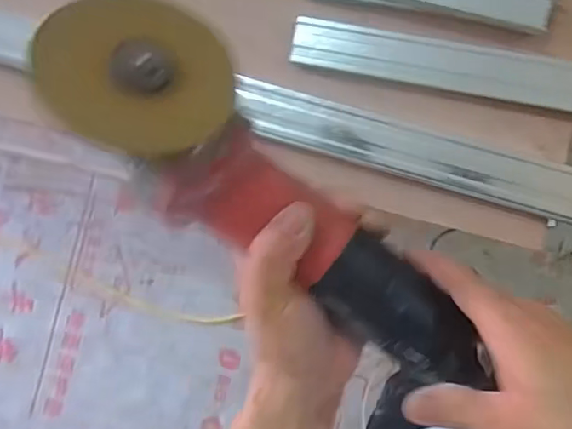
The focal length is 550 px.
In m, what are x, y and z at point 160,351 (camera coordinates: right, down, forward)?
(-0.306, 0.349, 1.512)

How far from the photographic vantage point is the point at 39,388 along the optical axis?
1504 millimetres

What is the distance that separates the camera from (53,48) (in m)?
0.28

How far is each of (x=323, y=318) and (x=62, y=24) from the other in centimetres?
20.3

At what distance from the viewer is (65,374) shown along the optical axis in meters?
1.49

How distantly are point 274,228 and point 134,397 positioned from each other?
132.9 cm

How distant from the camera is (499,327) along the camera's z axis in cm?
27.4

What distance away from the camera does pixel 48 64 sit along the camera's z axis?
0.28 meters

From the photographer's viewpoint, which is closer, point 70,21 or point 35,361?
point 70,21

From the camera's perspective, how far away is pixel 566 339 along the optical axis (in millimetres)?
258

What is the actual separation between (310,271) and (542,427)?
0.465 feet

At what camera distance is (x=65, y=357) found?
1.49 m

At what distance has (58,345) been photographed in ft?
4.95

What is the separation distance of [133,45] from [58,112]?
0.05m

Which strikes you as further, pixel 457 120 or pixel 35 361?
pixel 35 361

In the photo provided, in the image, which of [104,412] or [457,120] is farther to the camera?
[104,412]

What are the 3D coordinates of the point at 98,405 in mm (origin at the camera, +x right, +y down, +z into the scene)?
(-441, 464, 1482)

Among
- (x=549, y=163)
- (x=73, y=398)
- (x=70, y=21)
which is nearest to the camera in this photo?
(x=70, y=21)

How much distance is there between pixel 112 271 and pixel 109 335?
0.528 feet

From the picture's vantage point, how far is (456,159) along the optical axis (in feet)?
1.76

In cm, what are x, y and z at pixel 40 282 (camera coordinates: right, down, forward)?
(-59.8, 16.6, 153.6)

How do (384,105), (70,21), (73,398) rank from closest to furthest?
1. (70,21)
2. (384,105)
3. (73,398)

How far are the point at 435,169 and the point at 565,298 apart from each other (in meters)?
0.82
